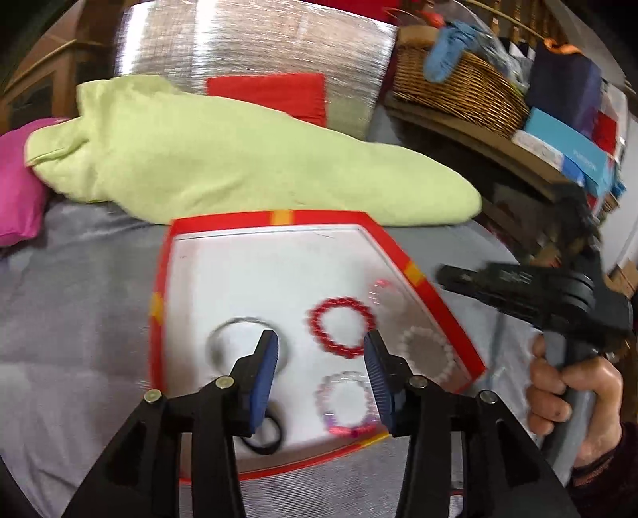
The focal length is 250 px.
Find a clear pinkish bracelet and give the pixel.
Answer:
(347, 404)

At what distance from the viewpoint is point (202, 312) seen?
0.20m

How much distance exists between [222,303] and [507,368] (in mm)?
330

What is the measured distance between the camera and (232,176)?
283 millimetres

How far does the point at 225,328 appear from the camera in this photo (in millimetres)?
195

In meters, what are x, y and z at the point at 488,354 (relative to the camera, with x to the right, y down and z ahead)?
(0.202, 0.096, 0.228)

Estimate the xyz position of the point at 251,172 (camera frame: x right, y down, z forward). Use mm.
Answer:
(-86, -131, 291)

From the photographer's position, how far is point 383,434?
5.18 inches

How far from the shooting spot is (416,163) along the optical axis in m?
0.41

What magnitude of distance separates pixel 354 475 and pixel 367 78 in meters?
1.04

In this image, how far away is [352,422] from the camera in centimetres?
15.7

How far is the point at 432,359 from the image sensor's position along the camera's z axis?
0.21 metres

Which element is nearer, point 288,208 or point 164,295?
point 164,295

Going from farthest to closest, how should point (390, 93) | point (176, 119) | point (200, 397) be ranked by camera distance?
1. point (390, 93)
2. point (176, 119)
3. point (200, 397)

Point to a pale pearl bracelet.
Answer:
(429,354)

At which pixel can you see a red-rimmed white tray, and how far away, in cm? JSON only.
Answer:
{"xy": [438, 302], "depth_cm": 23.7}

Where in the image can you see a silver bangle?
[235, 342]

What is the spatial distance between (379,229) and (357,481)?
0.951 feet

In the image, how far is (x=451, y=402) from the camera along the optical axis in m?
0.06

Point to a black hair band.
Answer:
(262, 438)

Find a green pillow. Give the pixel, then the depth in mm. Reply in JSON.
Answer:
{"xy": [239, 159], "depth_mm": 277}

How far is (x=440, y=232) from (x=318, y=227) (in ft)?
0.86

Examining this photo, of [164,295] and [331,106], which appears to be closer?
[164,295]
